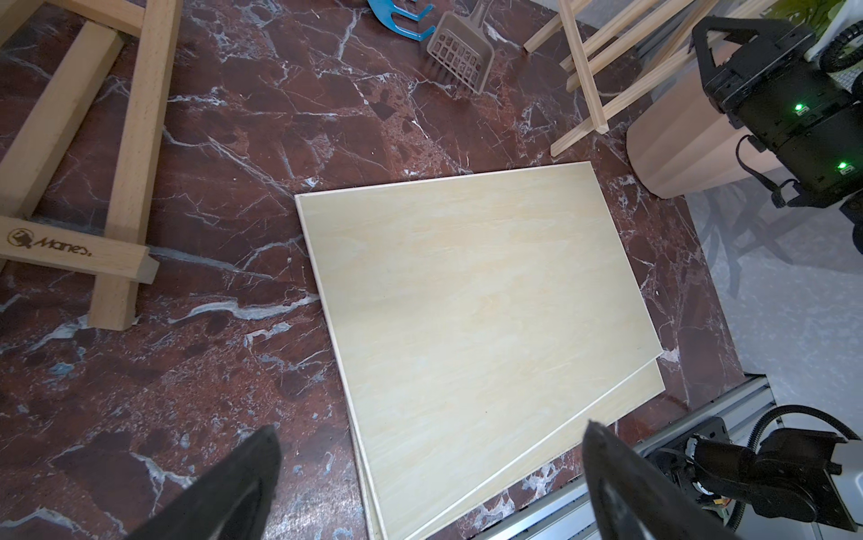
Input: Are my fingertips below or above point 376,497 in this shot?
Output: In the shot, the fingertips are above point 376,497.
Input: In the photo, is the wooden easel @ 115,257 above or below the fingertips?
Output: The wooden easel @ 115,257 appears above the fingertips in the photo.
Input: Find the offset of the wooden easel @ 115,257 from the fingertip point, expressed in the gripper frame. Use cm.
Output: It's 19.8 centimeters to the left, 0.8 centimeters up and 11.1 centimeters forward.
